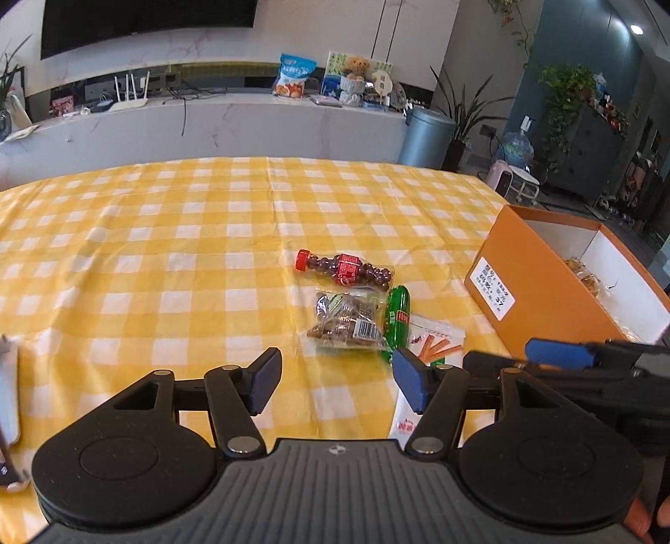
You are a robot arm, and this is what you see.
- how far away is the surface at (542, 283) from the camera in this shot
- I'd say 0.245 metres.
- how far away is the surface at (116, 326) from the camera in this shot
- I'd say 0.224 metres.
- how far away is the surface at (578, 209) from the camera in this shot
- I'd say 2.255 metres.
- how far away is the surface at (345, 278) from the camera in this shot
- I'd say 0.301 metres.
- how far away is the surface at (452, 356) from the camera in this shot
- I'd say 0.261 metres.
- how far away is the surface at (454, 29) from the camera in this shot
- I'd say 1.376 metres.
